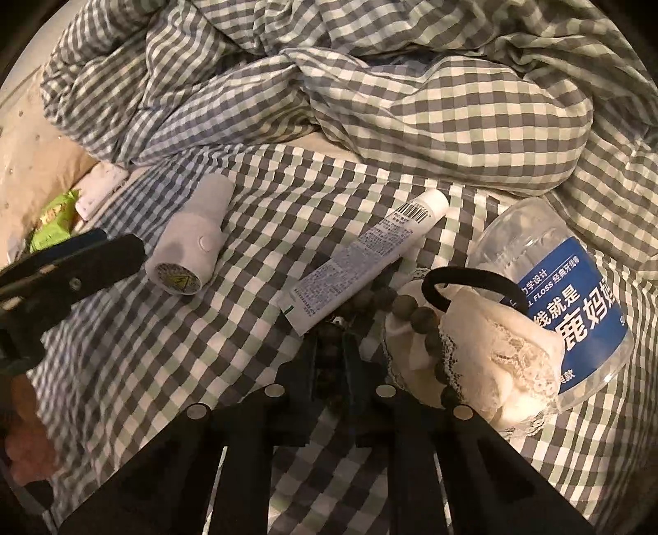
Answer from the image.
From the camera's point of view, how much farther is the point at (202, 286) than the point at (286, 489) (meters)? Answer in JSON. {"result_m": 0.066}
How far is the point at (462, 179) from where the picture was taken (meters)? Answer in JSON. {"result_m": 0.156}
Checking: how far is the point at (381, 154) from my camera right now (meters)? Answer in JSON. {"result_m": 0.179}
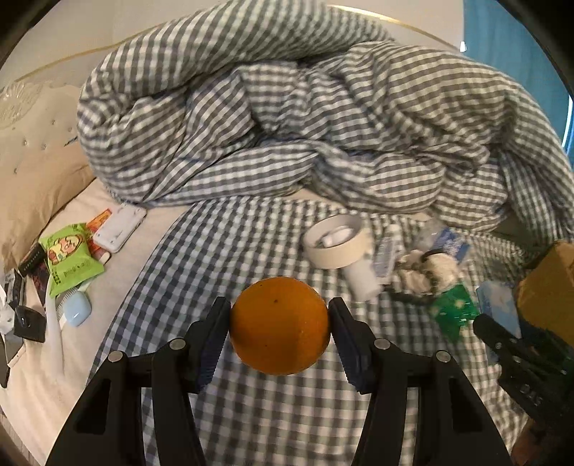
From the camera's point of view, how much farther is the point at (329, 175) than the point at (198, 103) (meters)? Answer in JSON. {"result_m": 0.076}
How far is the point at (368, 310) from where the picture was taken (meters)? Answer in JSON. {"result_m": 0.239}
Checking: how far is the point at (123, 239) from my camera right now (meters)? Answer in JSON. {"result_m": 0.301}
